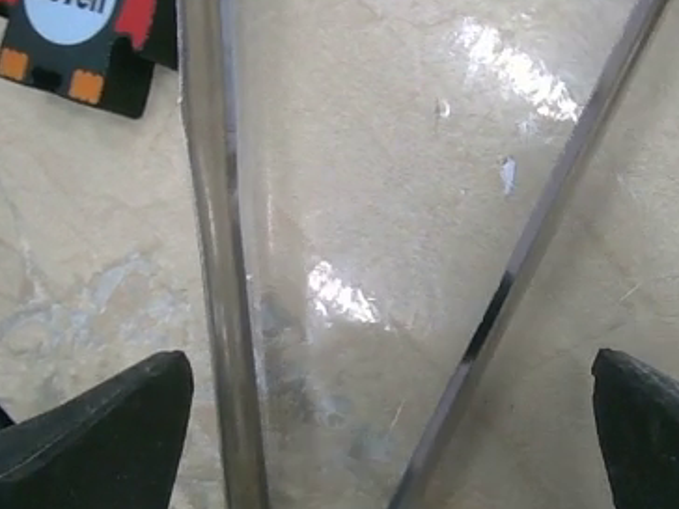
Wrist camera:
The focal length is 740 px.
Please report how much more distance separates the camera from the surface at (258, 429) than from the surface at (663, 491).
Around 8.2 cm
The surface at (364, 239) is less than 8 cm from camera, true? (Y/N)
N
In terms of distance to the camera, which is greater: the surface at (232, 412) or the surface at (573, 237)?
The surface at (232, 412)
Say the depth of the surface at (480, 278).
Around 16.8 cm
